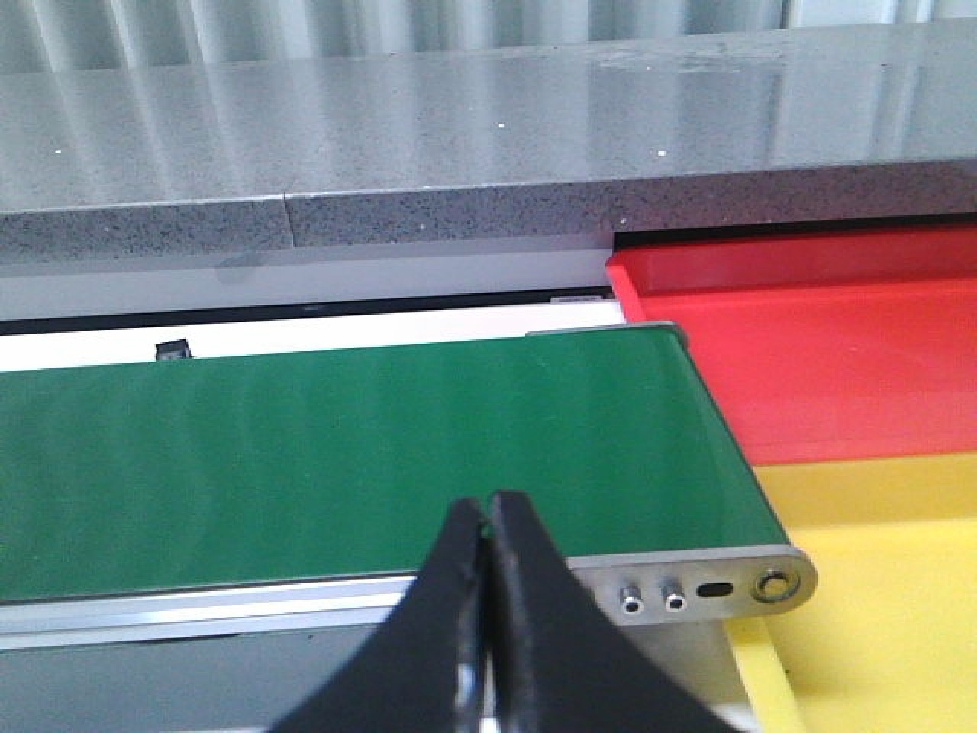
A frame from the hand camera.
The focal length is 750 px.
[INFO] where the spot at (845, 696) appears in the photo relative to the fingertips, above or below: below
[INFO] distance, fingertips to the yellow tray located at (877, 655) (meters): 0.233
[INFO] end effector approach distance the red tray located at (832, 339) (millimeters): 358
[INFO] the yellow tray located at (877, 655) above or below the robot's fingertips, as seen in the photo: below
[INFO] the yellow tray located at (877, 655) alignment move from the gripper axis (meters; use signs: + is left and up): -0.142, -0.135
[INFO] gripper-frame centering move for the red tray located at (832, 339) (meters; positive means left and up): -0.217, -0.093
